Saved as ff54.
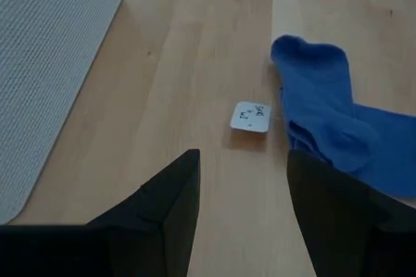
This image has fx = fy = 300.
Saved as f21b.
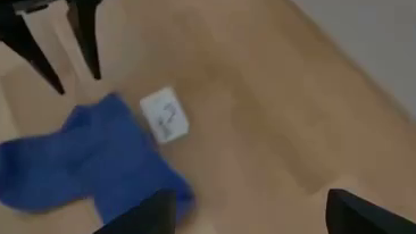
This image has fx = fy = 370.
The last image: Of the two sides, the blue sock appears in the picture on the left.
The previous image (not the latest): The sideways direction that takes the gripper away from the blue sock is left.
